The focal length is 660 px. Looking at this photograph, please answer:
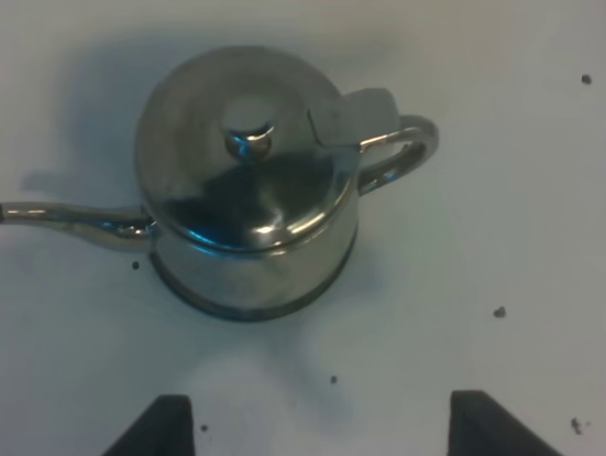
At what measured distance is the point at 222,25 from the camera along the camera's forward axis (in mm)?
344

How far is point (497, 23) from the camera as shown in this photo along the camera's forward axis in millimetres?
347

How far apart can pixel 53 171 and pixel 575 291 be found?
25.1cm

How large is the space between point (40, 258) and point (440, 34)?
0.224 m

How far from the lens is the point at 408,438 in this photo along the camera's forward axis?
0.943 feet

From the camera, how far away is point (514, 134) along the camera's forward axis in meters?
0.330

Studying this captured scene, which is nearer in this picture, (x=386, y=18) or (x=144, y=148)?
(x=144, y=148)

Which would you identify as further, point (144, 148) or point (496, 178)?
point (496, 178)

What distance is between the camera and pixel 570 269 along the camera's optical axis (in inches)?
12.26

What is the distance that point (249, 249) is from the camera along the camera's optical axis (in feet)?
0.710

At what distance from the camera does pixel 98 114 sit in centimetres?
32.8

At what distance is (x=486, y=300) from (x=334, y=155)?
0.124 metres

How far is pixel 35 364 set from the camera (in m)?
0.293

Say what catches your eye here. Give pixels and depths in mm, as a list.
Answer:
- teapot (244, 174): 214 mm

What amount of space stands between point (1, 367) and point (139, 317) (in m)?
0.061

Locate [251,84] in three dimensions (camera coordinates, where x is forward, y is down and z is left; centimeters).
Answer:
(21.7, -4.6, 1.7)

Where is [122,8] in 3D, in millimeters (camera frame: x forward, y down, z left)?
(345, -111, 91)

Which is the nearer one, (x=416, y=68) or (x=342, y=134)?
(x=342, y=134)
